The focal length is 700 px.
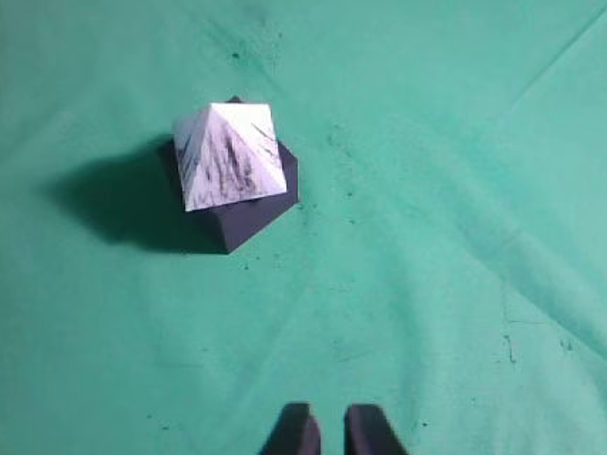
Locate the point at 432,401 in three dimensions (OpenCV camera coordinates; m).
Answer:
(0.079, 0.106, 0.421)

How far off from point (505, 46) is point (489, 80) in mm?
36

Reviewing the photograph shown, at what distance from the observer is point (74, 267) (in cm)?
45.1

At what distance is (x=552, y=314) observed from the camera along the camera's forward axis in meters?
0.45

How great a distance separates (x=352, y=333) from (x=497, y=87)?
8.91 inches

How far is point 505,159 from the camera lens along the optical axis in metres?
0.50

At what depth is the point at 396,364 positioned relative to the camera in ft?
1.42

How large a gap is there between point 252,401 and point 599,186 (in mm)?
283

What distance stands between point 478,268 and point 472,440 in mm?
112

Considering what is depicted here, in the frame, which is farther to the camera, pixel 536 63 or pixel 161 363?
pixel 536 63

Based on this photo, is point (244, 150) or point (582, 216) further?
point (582, 216)

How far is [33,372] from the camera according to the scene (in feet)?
1.37

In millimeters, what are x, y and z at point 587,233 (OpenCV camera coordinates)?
(194, 4, 472)

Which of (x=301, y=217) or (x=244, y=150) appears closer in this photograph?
(x=244, y=150)

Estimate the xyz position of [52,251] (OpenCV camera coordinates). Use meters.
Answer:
(-0.160, 0.016, 0.453)

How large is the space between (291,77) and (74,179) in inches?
6.74

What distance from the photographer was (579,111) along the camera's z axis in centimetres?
51.7

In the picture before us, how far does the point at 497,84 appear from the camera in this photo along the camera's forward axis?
0.53 m

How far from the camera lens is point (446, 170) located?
49.5cm

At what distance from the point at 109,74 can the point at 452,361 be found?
317mm

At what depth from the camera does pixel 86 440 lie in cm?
40.4
